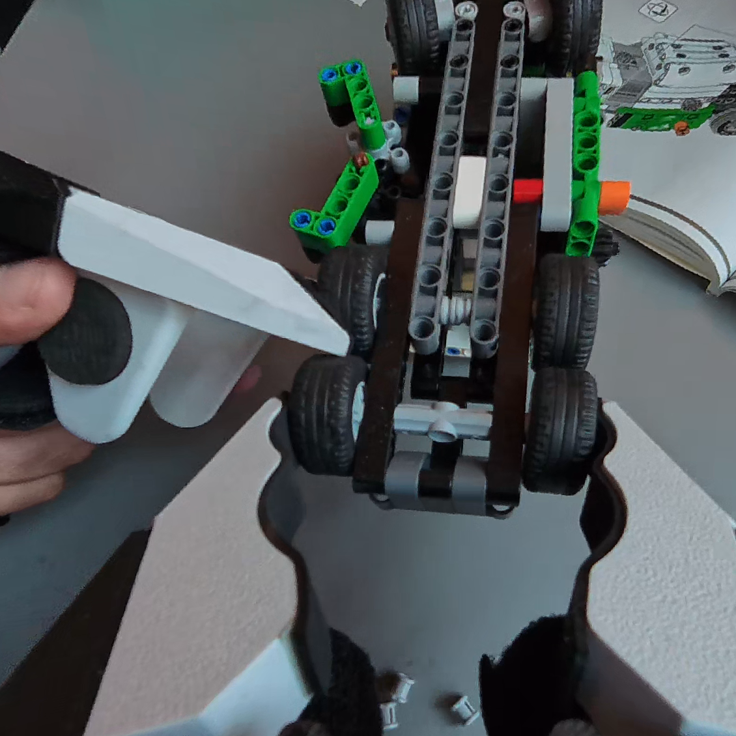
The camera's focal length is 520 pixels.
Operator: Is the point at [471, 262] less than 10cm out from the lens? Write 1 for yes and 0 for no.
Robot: 0
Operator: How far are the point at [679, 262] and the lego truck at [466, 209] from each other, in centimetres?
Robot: 13.1cm.
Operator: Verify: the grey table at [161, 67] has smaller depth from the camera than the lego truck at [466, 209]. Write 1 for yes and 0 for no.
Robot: 0
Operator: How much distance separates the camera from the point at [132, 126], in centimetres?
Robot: 33.9cm.
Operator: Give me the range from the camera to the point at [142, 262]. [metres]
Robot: 0.130m.
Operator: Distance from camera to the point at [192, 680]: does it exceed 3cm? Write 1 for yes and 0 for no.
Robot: 1
